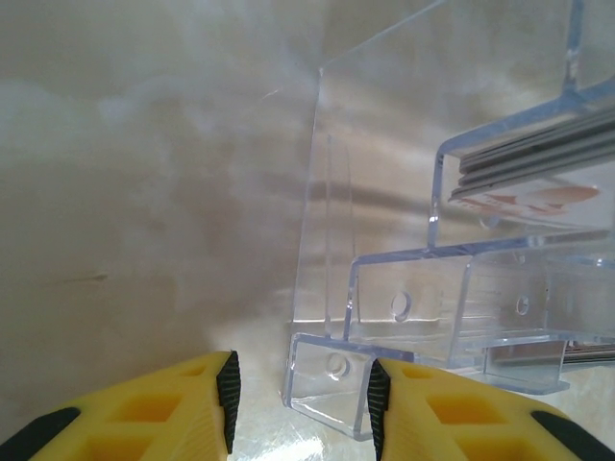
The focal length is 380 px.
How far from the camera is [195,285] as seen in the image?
0.314 ft

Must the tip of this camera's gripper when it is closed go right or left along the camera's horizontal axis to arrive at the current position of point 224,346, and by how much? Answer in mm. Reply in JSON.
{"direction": "left", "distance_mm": 21}

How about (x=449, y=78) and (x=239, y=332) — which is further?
(x=449, y=78)

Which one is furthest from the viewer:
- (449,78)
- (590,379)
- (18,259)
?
(590,379)

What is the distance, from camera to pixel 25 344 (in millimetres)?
77

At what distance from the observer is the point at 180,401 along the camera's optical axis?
0.223 feet

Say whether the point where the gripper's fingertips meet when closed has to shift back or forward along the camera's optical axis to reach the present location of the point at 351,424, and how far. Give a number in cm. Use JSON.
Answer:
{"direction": "forward", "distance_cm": 3.2}

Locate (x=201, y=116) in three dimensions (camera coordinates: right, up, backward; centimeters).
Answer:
(-2.5, 2.9, -9.5)

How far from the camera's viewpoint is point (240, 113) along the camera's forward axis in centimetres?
10.0

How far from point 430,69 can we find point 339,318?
0.10 metres

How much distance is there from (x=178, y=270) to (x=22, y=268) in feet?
0.10

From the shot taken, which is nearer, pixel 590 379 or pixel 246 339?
pixel 246 339

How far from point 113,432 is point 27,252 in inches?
1.70

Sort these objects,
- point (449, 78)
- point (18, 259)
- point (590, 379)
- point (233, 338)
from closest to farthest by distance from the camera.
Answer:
point (18, 259) < point (233, 338) < point (449, 78) < point (590, 379)

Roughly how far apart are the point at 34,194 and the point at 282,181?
0.06 m

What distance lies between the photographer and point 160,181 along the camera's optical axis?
90 mm

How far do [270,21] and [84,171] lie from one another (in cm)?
6.3

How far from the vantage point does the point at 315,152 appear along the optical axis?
113 millimetres

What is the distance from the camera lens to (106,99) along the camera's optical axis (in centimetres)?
8.3

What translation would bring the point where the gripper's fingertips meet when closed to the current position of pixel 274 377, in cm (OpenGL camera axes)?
(-0.9, -0.8, -1.6)

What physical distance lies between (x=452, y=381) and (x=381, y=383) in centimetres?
1.4

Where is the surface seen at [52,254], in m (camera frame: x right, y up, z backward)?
(-0.053, -0.004, -0.079)

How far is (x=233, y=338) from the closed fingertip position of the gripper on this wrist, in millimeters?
22

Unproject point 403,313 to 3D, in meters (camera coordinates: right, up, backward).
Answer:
(0.037, -0.029, -0.137)

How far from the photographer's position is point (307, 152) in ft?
0.37

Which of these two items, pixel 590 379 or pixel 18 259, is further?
pixel 590 379

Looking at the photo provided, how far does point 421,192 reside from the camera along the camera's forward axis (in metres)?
0.14
